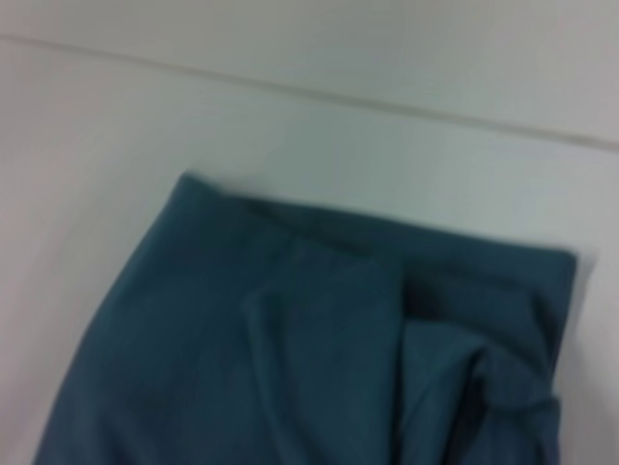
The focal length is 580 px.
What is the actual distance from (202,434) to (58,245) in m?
0.194

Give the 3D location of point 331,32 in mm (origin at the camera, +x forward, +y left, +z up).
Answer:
(447, -12, 154)

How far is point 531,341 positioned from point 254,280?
0.162 metres

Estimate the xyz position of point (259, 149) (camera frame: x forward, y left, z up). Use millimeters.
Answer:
(416, 39, 61)

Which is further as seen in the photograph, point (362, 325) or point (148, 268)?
point (148, 268)

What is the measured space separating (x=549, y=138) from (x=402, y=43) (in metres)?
0.130

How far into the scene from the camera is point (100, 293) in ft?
1.313

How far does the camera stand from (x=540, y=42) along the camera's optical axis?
384 millimetres

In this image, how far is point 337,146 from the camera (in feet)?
1.302

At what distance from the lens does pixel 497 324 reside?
0.310 meters

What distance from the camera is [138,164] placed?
0.446m

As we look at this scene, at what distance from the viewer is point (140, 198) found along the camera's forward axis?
0.429 metres

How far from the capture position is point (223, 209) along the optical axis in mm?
396

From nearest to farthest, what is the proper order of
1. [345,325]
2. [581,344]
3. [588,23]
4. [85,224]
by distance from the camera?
[581,344] → [345,325] → [588,23] → [85,224]

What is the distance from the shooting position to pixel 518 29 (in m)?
0.395

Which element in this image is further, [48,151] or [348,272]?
[48,151]

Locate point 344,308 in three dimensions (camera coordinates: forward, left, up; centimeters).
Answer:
(33.6, -1.7, -4.2)

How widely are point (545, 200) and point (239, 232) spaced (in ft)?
0.615

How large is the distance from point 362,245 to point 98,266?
0.189m

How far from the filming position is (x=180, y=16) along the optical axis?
512 mm

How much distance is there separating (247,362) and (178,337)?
0.050m

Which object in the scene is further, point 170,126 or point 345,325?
point 170,126

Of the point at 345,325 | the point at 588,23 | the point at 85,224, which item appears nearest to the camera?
the point at 345,325
